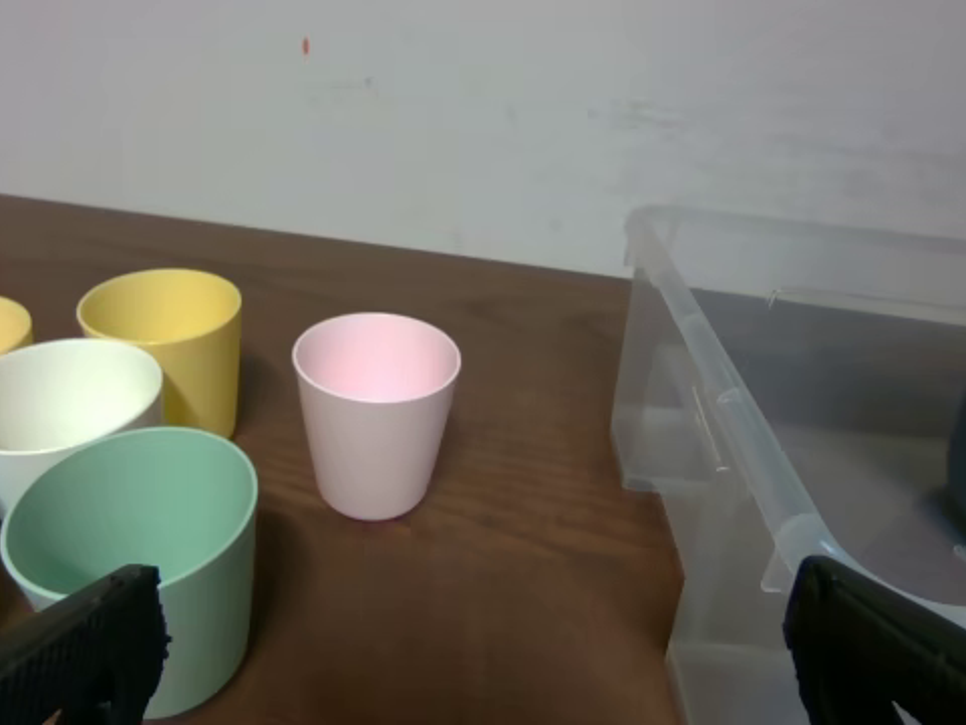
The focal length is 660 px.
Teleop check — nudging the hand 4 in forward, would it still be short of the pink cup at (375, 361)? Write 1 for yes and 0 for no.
1
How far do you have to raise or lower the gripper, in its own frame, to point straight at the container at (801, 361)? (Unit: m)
0.102 m down
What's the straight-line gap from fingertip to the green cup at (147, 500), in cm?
20.2 cm
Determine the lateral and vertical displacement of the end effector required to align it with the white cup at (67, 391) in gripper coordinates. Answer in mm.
178 mm left, then 67 mm down
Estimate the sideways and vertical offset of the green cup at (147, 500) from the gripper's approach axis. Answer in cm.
12.3 cm left, then 8.7 cm down
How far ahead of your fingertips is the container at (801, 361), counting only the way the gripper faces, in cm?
28.9 cm
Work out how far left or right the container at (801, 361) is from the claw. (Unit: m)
0.208 m right
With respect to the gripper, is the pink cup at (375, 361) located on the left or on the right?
Left
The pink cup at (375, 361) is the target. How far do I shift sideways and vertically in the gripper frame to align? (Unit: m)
0.046 m left, then 0.077 m down
